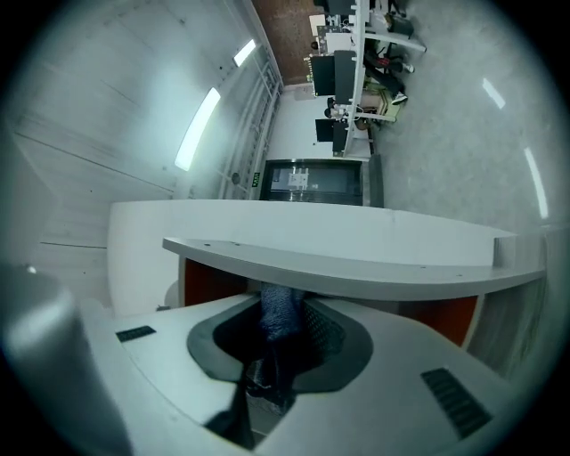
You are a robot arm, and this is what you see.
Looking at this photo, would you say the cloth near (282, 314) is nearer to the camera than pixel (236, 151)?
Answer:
yes
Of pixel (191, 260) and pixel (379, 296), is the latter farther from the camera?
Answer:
no
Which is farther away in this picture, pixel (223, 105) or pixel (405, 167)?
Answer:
pixel (223, 105)
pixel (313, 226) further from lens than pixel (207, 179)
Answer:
no
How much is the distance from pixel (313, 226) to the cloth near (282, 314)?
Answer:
14.2 cm
